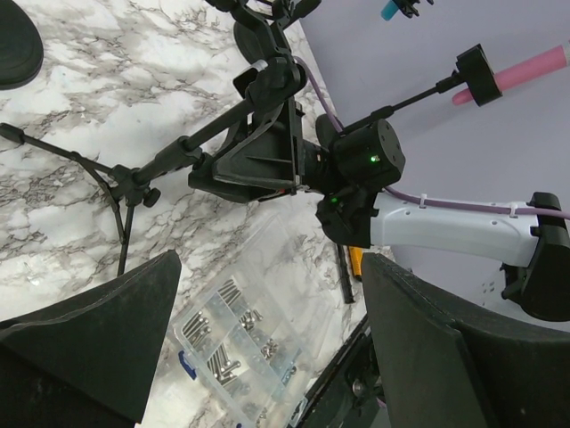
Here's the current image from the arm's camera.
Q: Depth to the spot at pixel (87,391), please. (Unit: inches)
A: Estimated at 3.1 inches.
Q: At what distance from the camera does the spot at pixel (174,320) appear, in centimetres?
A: 39.6 centimetres.
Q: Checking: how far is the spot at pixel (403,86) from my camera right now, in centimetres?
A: The camera is 77.5 centimetres from the spot at pixel (403,86).
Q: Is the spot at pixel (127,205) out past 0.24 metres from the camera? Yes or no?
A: yes
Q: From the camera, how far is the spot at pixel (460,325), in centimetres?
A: About 7.3 centimetres from the camera.
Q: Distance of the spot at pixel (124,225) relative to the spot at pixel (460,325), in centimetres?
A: Approximately 38.6 centimetres.
